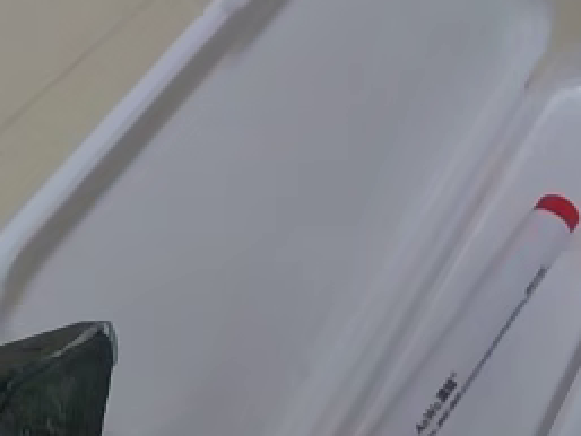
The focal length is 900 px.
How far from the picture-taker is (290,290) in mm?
223

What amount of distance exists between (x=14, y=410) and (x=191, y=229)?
12.4cm

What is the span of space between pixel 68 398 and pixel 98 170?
0.093 metres

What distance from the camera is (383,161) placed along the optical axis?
0.245 metres

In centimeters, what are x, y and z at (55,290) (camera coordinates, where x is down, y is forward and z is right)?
(1.4, 17.3, -4.5)

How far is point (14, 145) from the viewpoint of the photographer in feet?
1.017

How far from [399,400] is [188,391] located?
0.061m

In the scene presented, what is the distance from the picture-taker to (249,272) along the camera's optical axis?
21.2 cm

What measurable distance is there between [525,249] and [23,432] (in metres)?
0.200

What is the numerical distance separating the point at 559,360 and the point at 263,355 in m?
0.081

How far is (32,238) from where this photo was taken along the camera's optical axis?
166 millimetres

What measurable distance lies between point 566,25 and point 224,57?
157mm

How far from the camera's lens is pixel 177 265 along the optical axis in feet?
0.643

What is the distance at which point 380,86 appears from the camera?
0.242m

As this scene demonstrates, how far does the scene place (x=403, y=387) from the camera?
23.5 centimetres

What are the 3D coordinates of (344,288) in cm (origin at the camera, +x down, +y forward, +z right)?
(1.9, 23.8, 1.5)

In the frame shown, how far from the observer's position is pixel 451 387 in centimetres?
23.2

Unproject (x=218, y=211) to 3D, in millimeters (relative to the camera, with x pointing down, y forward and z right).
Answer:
(-1, 204, -16)
